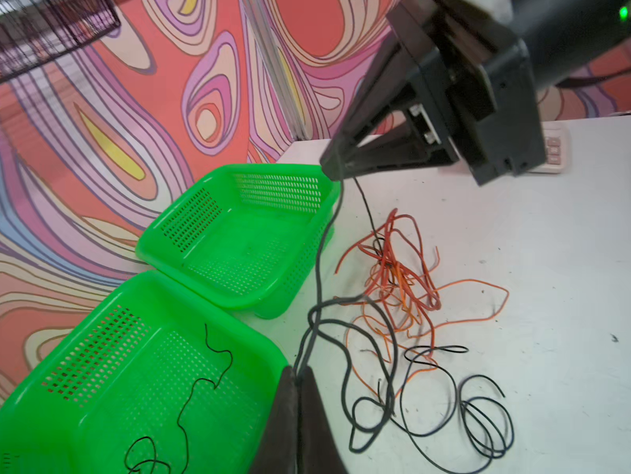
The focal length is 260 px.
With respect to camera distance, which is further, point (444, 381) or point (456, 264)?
point (456, 264)

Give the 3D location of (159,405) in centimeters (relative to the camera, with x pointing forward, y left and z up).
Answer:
(35.4, 21.8, -21.8)

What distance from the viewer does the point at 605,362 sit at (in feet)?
0.851

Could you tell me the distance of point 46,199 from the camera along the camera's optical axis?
395 millimetres

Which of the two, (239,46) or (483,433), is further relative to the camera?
(239,46)

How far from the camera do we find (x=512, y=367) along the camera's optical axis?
27.6cm

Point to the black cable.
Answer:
(317,267)

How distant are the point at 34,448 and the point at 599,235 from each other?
0.731 meters

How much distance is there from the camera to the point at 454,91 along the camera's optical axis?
0.436 ft

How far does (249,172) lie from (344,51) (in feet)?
1.161

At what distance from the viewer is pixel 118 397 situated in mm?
380

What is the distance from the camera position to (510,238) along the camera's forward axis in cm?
36.8

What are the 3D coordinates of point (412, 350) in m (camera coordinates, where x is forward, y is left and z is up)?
(0.312, -0.108, -0.120)

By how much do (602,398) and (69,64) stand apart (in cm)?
76.6

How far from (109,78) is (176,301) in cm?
39.9

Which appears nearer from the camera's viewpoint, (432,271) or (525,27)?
(525,27)

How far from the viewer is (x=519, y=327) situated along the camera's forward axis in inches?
11.70

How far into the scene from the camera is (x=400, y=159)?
0.172 metres
